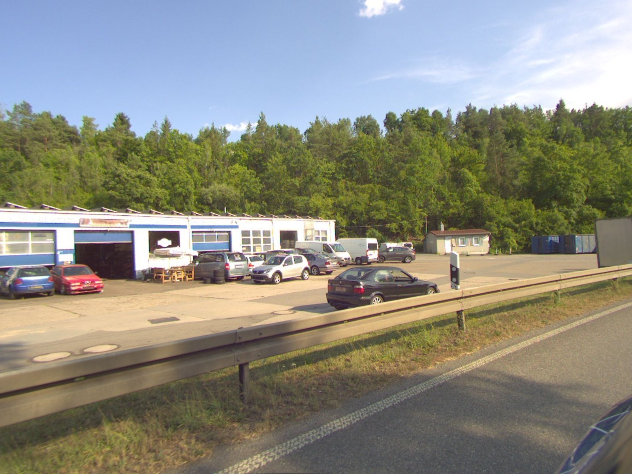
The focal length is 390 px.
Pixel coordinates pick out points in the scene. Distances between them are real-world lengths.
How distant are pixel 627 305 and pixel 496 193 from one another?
2707 inches

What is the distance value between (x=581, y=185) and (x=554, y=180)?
398cm

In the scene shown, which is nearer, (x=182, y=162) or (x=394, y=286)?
(x=394, y=286)

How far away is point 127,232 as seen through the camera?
83.1ft

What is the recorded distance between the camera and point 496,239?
6600 cm

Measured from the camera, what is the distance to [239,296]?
53.9 ft

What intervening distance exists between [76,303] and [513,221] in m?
67.1

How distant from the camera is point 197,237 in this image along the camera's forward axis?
96.8 feet

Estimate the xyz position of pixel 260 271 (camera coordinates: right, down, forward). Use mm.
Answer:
(-3155, 1892, 21805)

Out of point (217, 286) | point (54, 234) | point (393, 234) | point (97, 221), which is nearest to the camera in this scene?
point (217, 286)

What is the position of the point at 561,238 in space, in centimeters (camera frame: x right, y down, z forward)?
(3576, 21, 6015)

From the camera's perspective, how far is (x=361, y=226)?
72118 millimetres

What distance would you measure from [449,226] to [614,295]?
218ft

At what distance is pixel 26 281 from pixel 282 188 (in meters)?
54.3

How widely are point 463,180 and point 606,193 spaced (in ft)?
77.5

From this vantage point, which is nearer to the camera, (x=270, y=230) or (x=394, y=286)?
(x=394, y=286)

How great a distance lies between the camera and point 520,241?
6481 cm

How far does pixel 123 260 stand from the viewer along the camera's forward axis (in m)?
33.7

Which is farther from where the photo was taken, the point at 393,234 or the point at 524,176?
the point at 524,176

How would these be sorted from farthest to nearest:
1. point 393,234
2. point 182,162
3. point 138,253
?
point 393,234, point 182,162, point 138,253

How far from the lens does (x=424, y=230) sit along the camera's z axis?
243 ft

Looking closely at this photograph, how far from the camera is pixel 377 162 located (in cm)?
7821

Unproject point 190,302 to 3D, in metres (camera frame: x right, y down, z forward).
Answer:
(-4.85, 2.44, 14.79)
